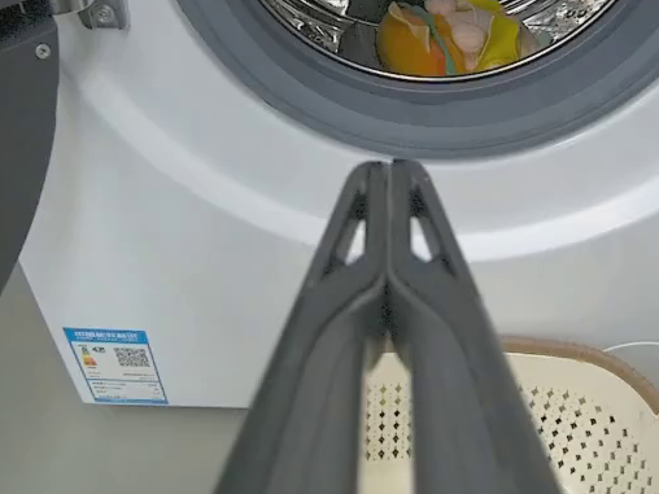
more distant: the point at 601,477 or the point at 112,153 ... the point at 601,477
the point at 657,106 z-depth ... 382 millimetres
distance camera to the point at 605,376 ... 502 millimetres
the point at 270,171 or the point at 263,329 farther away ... the point at 263,329
